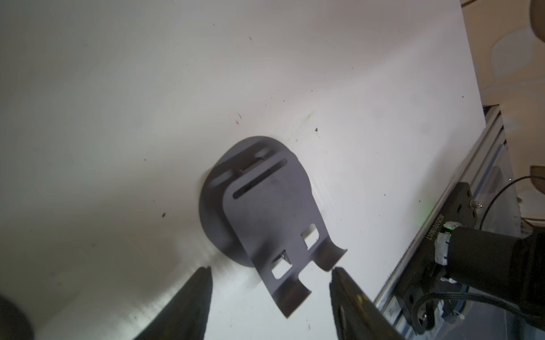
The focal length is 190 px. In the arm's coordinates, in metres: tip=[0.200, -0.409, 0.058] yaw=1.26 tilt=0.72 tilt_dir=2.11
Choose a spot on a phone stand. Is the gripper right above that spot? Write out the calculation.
Phone stand: pixel (274, 211)
Going straight down, the gripper lands at: (253, 260)
Error right in the picture ≈ 0.014 m
Error up in the picture ≈ 0.026 m
Picture right, in the arm's axes = (cos(yaw), sin(yaw)) = (cos(1.26), sin(1.26)) = (0.306, 0.952)
Picture up, in the arm's axes = (-sin(yaw), cos(yaw)) = (-0.952, 0.306)
Move = error right * picture right + error up * picture up = 0.014 * (0.306, 0.952) + 0.026 * (-0.952, 0.306) = (-0.020, 0.021) m
Goal = tip + move = (0.200, -0.409) + (-0.020, 0.021) = (0.180, -0.388) m
Distance to move = sqrt((-0.020)^2 + 0.021^2) = 0.029 m
Lined up (within 0.02 m)? 0.029 >= 0.02, so no
